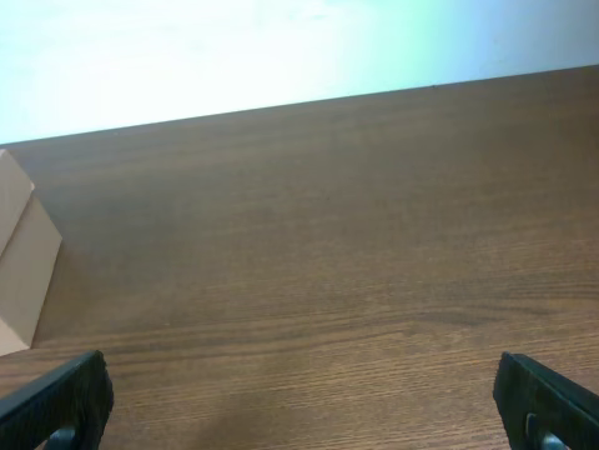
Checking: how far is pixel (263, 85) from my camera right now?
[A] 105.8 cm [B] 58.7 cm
[B] 58.7 cm
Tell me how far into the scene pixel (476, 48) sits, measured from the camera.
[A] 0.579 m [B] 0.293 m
[A] 0.579 m
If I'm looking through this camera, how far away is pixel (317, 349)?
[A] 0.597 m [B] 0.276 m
[B] 0.276 m
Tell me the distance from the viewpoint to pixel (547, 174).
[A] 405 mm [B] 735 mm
[A] 405 mm
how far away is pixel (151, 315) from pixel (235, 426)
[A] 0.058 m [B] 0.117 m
[B] 0.117 m
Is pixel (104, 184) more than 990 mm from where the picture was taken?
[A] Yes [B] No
[B] No
